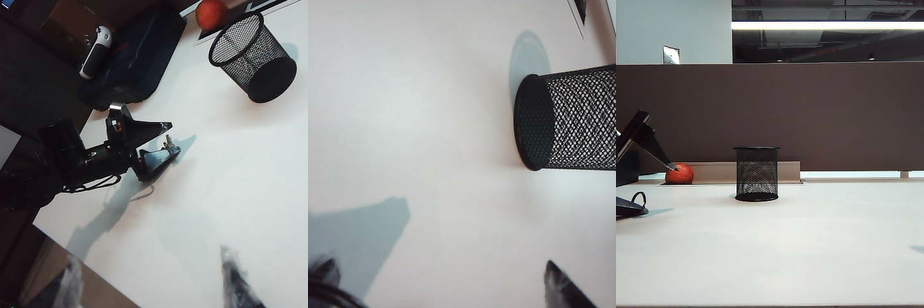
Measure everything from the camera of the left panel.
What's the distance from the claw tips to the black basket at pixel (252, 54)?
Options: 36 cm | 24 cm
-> 36 cm
